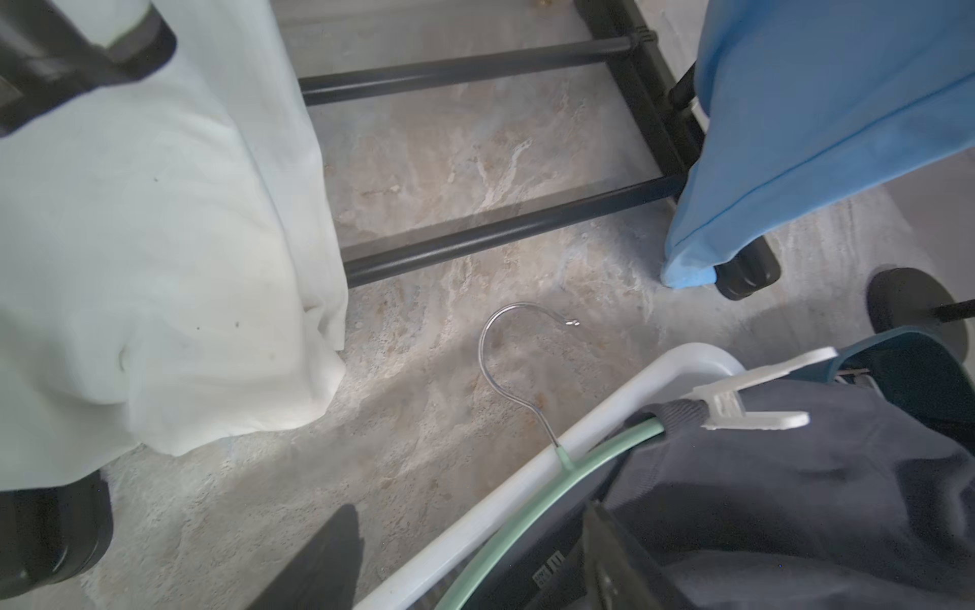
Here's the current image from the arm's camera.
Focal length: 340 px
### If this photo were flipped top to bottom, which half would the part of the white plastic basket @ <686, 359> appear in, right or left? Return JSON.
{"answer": "right"}

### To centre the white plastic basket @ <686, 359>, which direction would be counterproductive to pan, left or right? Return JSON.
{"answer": "left"}

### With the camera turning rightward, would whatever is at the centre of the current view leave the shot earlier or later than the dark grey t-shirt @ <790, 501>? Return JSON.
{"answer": "earlier"}

